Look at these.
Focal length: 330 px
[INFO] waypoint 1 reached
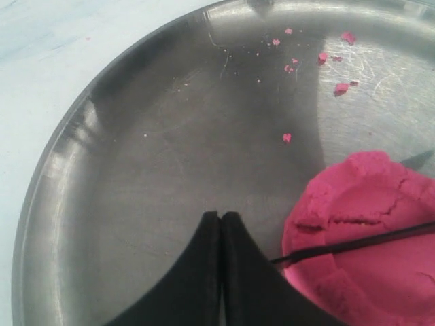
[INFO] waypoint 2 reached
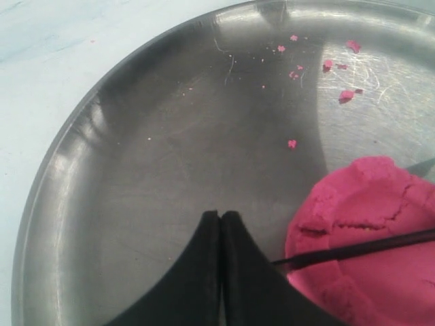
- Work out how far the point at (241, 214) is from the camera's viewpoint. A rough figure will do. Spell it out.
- fourteen centimetres
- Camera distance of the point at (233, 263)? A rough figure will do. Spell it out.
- eight centimetres
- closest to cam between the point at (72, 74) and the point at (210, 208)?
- the point at (210, 208)
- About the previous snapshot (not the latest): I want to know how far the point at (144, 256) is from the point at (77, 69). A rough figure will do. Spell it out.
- twelve centimetres
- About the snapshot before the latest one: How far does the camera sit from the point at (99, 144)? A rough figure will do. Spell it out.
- seventeen centimetres
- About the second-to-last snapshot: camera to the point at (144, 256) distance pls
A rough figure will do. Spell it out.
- thirteen centimetres
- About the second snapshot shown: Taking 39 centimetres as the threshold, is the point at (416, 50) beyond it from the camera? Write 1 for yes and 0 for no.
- 0
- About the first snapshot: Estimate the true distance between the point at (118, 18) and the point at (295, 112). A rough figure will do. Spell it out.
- fourteen centimetres
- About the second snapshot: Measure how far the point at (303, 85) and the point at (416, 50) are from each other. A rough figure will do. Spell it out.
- six centimetres
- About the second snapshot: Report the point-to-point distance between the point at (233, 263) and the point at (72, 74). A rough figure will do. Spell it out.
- sixteen centimetres
